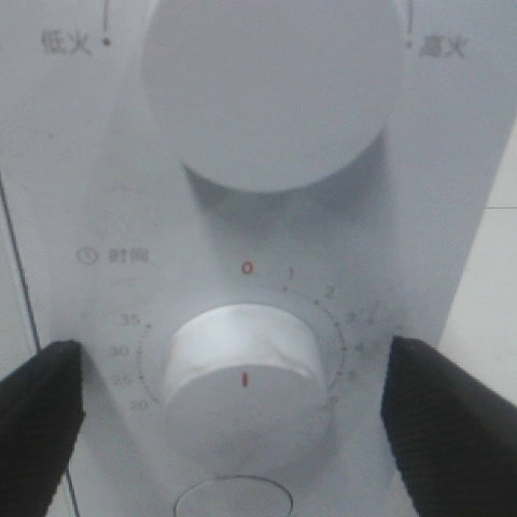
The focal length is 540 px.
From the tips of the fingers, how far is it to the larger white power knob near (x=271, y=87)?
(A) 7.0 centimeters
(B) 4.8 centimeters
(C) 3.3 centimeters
(A) 7.0 centimeters
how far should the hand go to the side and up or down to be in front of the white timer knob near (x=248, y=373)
0.3 centimeters right, 0.9 centimeters up
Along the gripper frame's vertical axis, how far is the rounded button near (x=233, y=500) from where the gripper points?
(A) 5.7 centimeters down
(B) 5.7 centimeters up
(A) 5.7 centimeters down
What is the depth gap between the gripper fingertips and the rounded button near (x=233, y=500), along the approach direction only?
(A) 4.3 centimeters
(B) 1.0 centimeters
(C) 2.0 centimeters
(C) 2.0 centimeters
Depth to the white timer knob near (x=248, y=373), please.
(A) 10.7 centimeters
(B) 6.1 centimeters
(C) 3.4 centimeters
(A) 10.7 centimeters
